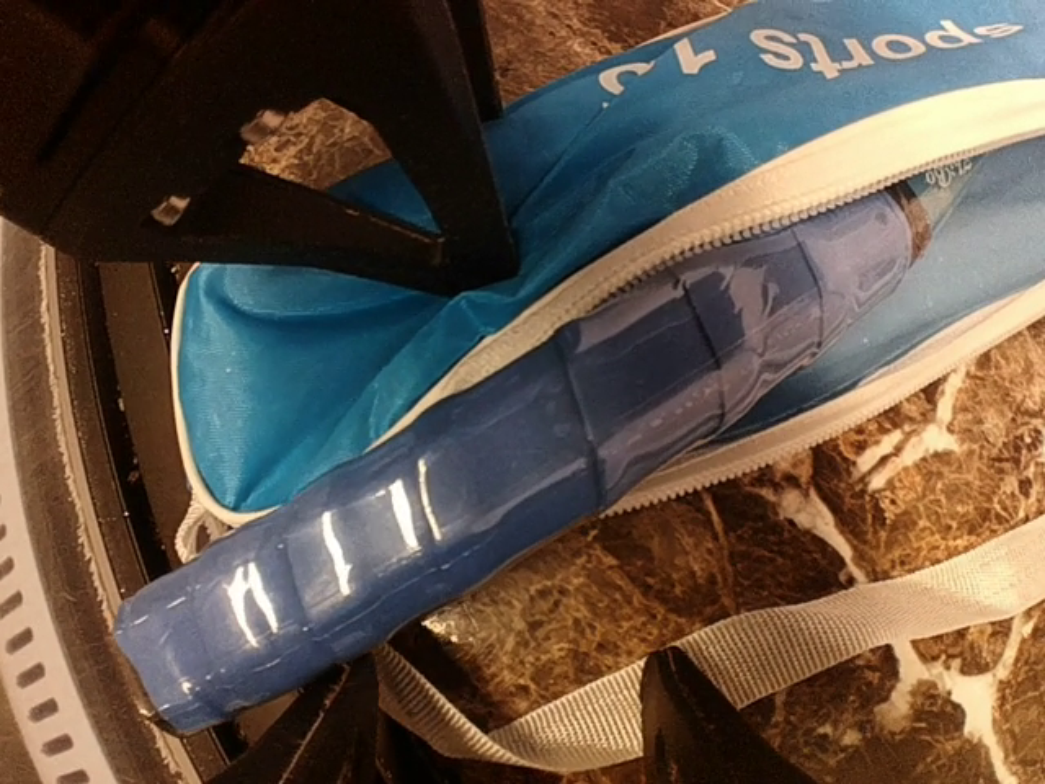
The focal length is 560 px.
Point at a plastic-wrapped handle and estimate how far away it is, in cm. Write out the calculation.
Pixel: (546, 441)
Edges: (483, 382), (570, 525)
Apparent size = sqrt((570 - 483)**2 + (525 - 382)**2) = 167 px
Physical size ~ 2.4 cm
Distance = focal length * physical size / apparent size = 560 * 2.4 / 167 = 8.0 cm
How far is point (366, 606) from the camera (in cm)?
7.2
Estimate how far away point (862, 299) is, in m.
0.081
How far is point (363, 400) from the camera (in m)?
0.098
